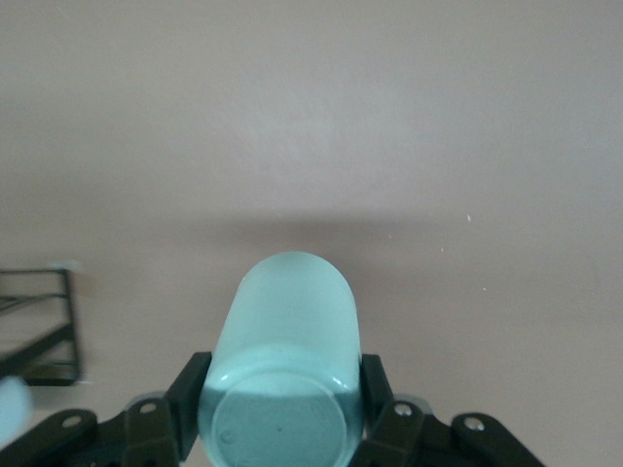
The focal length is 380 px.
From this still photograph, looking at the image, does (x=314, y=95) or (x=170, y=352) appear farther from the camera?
(x=170, y=352)

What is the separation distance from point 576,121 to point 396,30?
0.20 metres

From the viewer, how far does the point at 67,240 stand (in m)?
0.40

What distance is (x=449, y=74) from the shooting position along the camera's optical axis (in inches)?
14.49

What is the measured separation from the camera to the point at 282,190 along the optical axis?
0.39 metres

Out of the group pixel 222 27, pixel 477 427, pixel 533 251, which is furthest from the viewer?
pixel 533 251

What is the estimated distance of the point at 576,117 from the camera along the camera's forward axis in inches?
14.70

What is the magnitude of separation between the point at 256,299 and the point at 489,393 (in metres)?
0.38

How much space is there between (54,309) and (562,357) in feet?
1.84

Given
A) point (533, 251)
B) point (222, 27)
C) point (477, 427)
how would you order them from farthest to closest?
point (533, 251)
point (222, 27)
point (477, 427)

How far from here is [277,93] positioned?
372 mm

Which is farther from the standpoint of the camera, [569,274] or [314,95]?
[569,274]

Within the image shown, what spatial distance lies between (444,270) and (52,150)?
0.43 meters

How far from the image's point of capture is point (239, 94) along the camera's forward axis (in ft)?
1.22

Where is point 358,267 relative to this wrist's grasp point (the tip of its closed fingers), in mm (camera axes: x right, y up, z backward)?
(58, 26, -236)

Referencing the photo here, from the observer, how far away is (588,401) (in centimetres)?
42.2

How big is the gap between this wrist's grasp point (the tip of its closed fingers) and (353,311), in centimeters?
4.0

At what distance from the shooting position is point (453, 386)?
16.57 inches

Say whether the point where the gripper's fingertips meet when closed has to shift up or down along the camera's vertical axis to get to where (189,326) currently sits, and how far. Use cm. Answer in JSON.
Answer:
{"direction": "down", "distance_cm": 4.1}

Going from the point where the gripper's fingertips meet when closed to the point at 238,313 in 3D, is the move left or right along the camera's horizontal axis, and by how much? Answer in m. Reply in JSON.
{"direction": "left", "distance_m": 0.020}

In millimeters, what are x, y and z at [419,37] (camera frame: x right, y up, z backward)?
(102, 192, -363)

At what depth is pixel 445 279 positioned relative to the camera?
15.79 inches

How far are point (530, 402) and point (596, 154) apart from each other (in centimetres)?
27.9

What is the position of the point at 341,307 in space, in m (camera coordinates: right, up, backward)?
(0.012, -0.031, -0.161)

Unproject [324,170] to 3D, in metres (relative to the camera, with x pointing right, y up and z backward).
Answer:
(0.011, 0.065, -0.384)

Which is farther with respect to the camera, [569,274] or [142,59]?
[569,274]

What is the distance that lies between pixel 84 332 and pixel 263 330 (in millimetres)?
379
